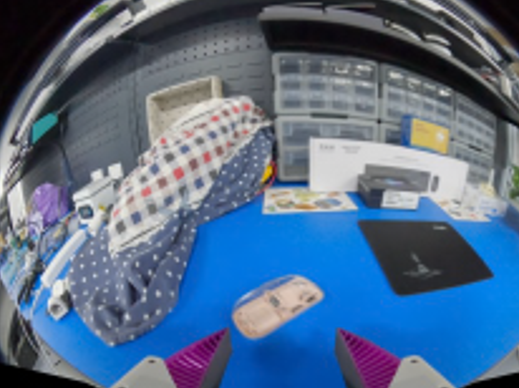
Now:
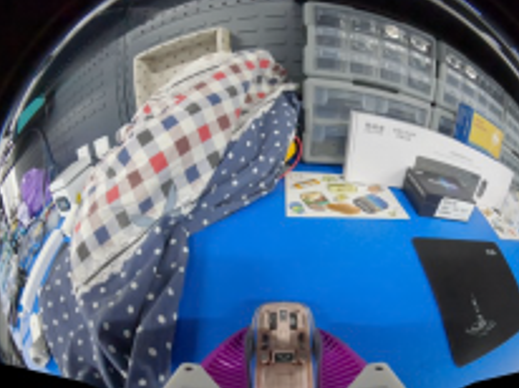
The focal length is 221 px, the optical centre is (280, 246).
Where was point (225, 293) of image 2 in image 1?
[219, 253]
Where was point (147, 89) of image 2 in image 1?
[157, 125]
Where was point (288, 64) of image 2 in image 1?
[266, 104]
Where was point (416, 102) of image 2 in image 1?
[363, 122]
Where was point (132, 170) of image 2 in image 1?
[160, 177]
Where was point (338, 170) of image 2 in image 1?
[305, 184]
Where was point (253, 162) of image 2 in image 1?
[239, 177]
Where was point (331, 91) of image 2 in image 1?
[295, 125]
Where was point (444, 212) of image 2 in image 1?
[390, 203]
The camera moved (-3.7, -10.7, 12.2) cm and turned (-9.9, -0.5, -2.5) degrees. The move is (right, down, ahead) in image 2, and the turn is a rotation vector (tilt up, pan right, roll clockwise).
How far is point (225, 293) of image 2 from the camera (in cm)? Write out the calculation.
In image 1: (219, 253)
Lens distortion: small
Corrected for the turn = (219, 253) rotated by (9.9, 0.5, 2.5) degrees = (221, 212)
Parallax in y = 212 - 293 = -81 px
Pixels from centre = 212 - 246 = -34 px
Depth = (focal length * move down - pixels from centre * move ahead) / parallax = (221 * (-10.7) - (-34) * 12.2) / (-81) = (-2364.7 - (-414.8)) / (-81) = -1949.9 / (-81) = 24.1 cm
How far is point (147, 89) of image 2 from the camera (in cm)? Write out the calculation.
In image 1: (157, 125)
Lens distortion: too large to triangulate
Depth: about 40.2 cm
